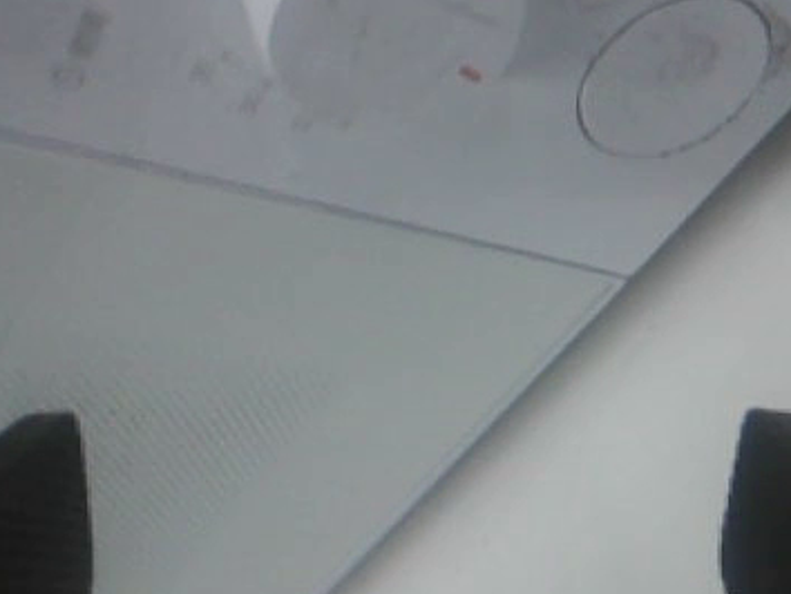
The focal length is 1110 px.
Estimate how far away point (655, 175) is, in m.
0.210
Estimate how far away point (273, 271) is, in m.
0.203
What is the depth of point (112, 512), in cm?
24.6
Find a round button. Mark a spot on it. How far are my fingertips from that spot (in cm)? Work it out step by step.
Where the fingertips would meet: at (404, 494), depth ~ 12.0 cm
Round button: at (682, 68), depth ~ 19.1 cm
Forward = object depth - fingertip depth = 19.1 - 12.0 = 7.1 cm
Right of the fingertips ~ 4.8 cm
Down from the fingertips ~ -5.5 cm
Straight-line distance = sqrt(forward**2 + right**2 + down**2) = sqrt(7.1**2 + 4.8**2 + (-5.5)**2) = 10.2 cm
